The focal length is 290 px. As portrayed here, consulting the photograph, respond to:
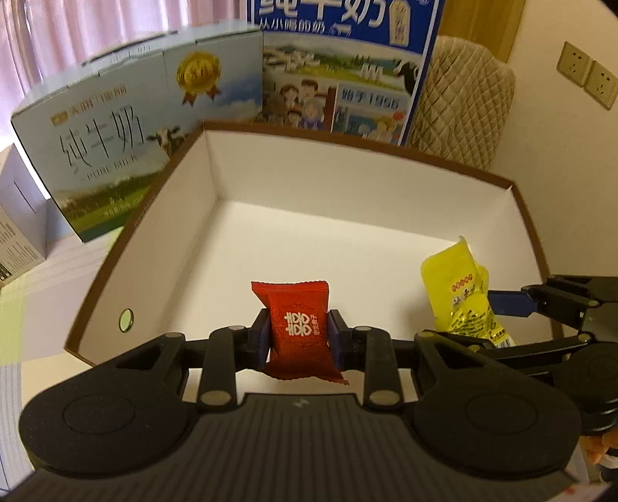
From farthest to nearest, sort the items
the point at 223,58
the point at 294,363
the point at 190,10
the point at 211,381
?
the point at 190,10 > the point at 223,58 > the point at 294,363 > the point at 211,381

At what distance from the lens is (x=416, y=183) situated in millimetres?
279

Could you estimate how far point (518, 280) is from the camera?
0.716 feet

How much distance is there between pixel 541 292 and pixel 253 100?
1.092 ft

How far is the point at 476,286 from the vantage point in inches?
6.03

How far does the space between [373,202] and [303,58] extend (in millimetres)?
198

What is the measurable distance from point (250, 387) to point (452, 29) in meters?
0.668

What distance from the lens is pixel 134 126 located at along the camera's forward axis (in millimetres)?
241

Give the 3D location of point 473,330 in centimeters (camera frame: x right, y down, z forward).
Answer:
(10.4, 5.1, 14.6)

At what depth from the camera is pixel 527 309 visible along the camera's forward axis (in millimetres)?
151

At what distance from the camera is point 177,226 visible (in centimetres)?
26.1

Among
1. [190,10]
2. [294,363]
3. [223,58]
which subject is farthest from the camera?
[190,10]

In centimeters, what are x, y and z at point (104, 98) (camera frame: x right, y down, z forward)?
(-18.6, -14.0, 19.8)

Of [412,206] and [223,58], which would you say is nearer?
[223,58]

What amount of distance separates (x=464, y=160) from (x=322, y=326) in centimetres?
67.9

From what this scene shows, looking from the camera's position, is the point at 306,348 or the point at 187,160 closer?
the point at 306,348

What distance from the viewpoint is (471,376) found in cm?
6.1

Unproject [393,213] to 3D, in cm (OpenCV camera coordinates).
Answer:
(10.7, -3.8, 32.0)

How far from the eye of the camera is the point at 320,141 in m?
0.264

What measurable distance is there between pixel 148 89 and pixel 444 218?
34.9cm

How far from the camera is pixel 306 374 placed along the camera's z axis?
132 mm

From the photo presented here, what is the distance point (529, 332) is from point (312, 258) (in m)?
0.236

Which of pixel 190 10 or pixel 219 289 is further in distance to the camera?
pixel 190 10
